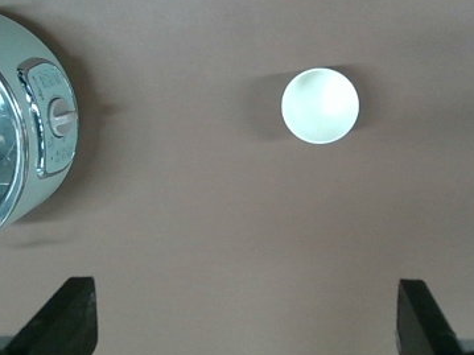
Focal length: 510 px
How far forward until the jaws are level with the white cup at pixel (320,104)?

37 centimetres

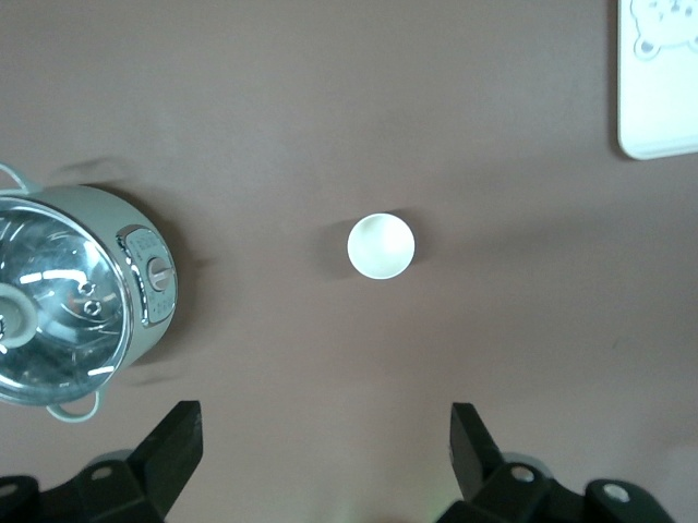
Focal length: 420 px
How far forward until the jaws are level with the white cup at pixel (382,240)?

37 centimetres

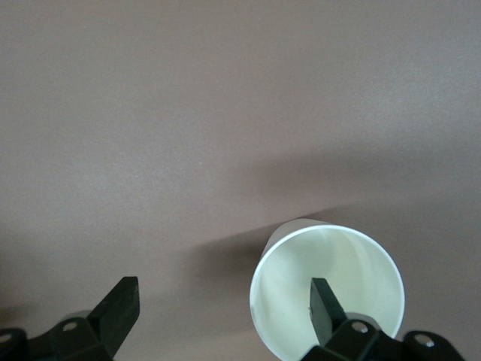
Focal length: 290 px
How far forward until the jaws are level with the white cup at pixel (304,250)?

6 centimetres

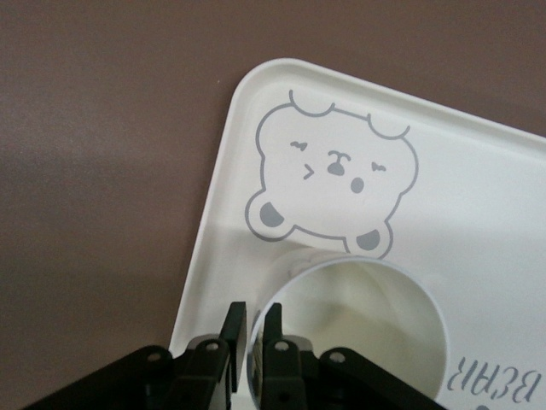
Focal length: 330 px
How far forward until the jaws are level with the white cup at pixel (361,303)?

3 centimetres

